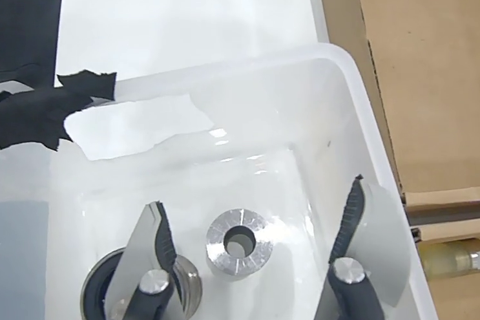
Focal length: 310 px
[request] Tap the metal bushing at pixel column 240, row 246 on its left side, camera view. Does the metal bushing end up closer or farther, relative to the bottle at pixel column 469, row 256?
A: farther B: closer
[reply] B: closer
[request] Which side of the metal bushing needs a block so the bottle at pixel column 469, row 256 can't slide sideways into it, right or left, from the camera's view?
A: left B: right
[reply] B: right
